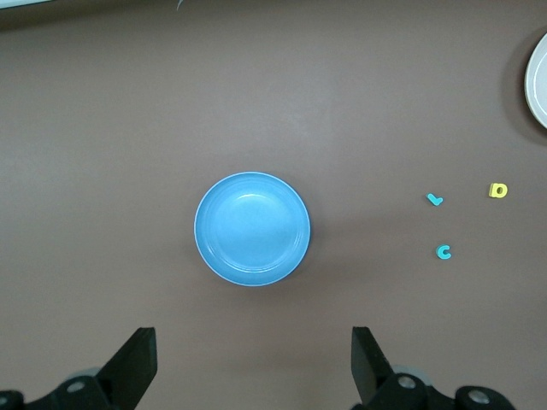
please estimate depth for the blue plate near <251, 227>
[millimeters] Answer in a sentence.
It's roughly 580 mm from the lens.
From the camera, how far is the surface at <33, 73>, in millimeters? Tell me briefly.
571 mm, roughly.
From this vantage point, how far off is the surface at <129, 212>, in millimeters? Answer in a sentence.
The depth is 592 mm.
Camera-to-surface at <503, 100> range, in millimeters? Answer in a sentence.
The camera is 543 mm from the surface at <503, 100>.
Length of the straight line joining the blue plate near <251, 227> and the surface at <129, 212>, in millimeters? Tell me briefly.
Best guess: 222 mm.
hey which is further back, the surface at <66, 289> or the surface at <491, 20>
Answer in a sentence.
It's the surface at <66, 289>.
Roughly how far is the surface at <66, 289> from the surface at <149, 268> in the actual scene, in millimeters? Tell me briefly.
roughly 167 mm
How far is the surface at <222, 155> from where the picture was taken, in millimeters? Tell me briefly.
Approximately 574 mm.
